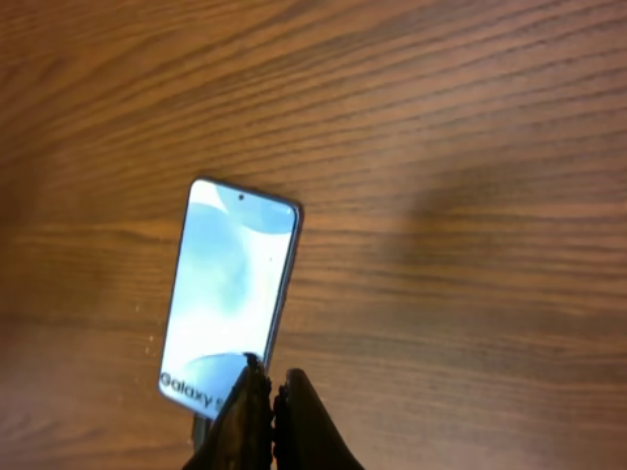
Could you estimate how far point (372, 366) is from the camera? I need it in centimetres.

25.1 centimetres

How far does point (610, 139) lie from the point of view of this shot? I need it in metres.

0.202 metres

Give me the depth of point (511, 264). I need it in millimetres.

222 millimetres

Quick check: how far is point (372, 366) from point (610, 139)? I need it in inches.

6.5 inches

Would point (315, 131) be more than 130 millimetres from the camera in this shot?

yes

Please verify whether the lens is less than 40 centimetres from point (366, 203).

yes

